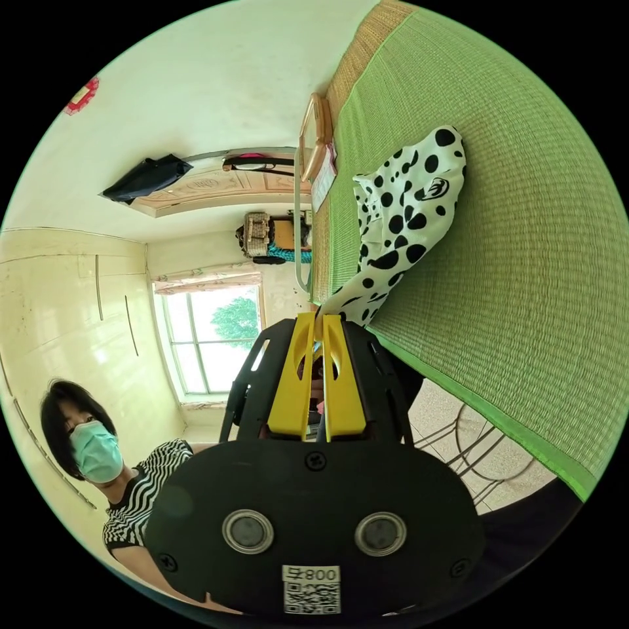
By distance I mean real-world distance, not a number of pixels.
Operator: Distance, the spot at (x=182, y=337) to the spot at (x=179, y=244)? Spell it out.
Robot: sixty-seven inches
Operator: If you stretched a string from the spot at (x=185, y=177) straight to the spot at (x=466, y=394), how long would it be? Spell it out.
Robot: seventy inches
Operator: Find the depth of the spot at (x=441, y=306). Spell it out.
Robot: seven inches
Operator: Estimate the distance that separates the spot at (x=441, y=306) and the spot at (x=168, y=394). Spell it out.
Robot: one hundred seventy inches
Operator: Can you tell how far the spot at (x=466, y=394) is from the camera? Spell it out.
Robot: six inches
Operator: Ranking the spot at (x=185, y=177) and the spot at (x=168, y=394) by distance from the camera, which comes out farther?
Robot: the spot at (x=168, y=394)
Operator: Between the spot at (x=179, y=244) and the spot at (x=182, y=337), which is nearer the lens?
Robot: the spot at (x=179, y=244)
Operator: At what distance from the camera does the spot at (x=435, y=308) appear? Spell it out.
Robot: eight inches
